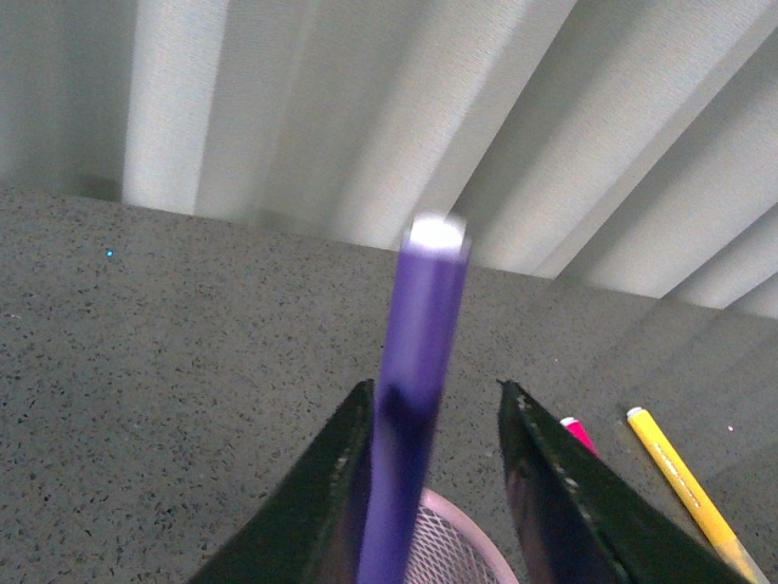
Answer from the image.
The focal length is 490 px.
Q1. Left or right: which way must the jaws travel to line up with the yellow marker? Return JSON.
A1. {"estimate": "right"}

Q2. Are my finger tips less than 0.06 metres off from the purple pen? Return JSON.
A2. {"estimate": true}

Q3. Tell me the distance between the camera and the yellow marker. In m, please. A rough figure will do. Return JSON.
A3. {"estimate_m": 0.33}

